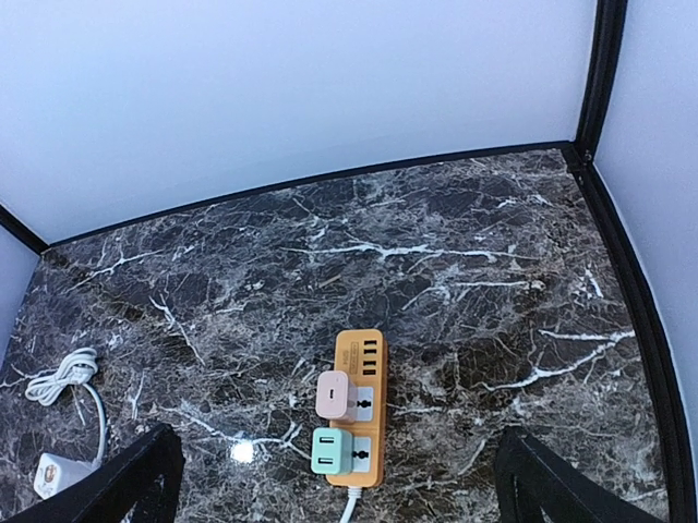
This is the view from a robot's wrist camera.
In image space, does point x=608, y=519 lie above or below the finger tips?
below
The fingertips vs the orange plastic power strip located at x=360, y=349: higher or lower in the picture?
lower
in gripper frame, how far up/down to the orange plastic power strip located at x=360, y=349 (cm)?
down: 15.2 centimetres
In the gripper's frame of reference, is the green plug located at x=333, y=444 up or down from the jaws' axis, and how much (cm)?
down: 17.0 centimetres
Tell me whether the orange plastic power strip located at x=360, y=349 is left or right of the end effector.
right
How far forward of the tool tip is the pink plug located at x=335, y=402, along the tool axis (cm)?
16.2 centimetres
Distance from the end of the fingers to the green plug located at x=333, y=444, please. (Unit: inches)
8.4 inches
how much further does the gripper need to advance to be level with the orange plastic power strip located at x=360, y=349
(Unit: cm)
23.5 centimetres
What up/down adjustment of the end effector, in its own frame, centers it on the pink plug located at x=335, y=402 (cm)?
down: 15.3 centimetres
